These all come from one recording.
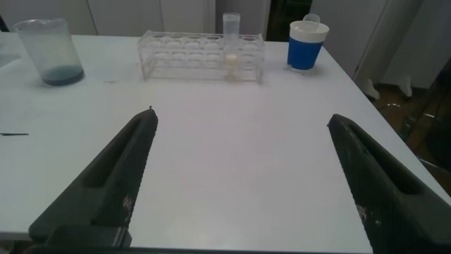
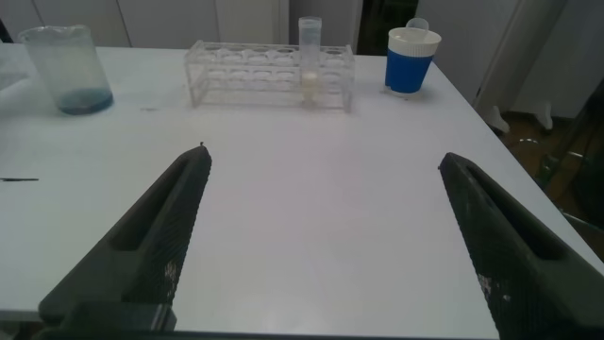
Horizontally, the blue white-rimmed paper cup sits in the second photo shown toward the right.
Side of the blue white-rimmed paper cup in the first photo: right.
